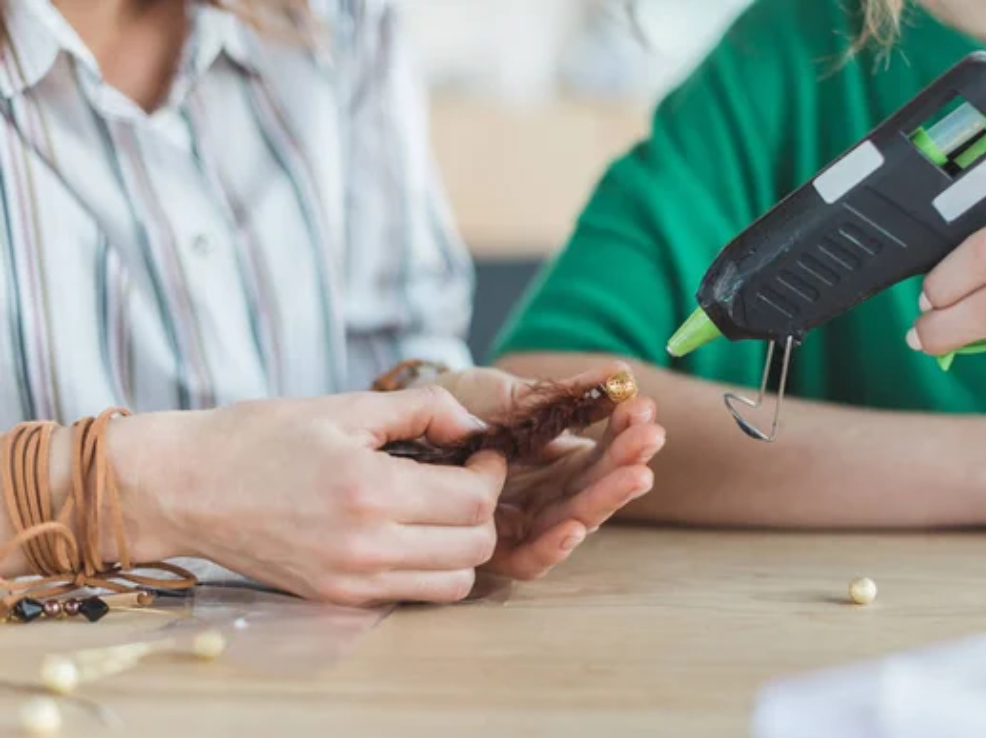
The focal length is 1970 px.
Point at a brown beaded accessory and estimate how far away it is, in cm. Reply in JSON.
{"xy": [529, 422], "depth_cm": 66.3}
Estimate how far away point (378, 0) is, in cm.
94.2
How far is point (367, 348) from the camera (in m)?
0.93
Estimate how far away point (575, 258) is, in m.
0.84
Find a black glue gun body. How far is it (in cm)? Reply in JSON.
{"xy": [891, 206], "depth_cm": 65.5}
